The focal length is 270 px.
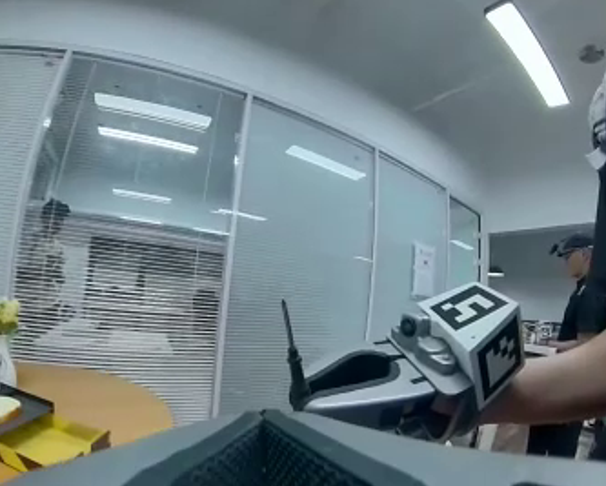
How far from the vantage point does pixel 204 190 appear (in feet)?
4.669

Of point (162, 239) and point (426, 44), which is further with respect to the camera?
point (426, 44)

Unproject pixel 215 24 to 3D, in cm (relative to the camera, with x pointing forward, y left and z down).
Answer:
(158.8, 53.9, -153.5)

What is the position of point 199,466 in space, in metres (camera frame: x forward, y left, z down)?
(0.057, 0.026, 0.062)

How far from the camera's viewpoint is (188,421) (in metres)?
1.211

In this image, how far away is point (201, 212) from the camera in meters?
1.400

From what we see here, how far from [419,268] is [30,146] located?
286.9 cm

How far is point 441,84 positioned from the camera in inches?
101.26

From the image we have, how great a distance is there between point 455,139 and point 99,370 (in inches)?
156.82

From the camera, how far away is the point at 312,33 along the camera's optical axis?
202.1cm

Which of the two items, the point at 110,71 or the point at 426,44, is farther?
the point at 426,44

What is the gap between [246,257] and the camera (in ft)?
4.955

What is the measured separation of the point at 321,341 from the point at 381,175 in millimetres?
1384

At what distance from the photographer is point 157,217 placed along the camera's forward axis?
127.1 centimetres

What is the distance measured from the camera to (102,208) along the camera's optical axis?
112.8 centimetres

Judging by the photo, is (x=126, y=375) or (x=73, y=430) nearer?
(x=73, y=430)

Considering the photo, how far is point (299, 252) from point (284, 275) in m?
0.181

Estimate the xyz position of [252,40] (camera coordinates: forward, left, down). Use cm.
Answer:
(172.9, 31.1, -145.7)

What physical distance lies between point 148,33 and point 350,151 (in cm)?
160.3

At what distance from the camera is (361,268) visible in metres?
1.983

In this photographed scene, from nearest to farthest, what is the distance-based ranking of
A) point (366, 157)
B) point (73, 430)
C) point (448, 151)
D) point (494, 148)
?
point (73, 430)
point (366, 157)
point (448, 151)
point (494, 148)

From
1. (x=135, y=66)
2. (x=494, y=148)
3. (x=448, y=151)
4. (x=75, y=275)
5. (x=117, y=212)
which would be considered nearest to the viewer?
(x=75, y=275)

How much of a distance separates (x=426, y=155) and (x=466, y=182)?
87.2 centimetres
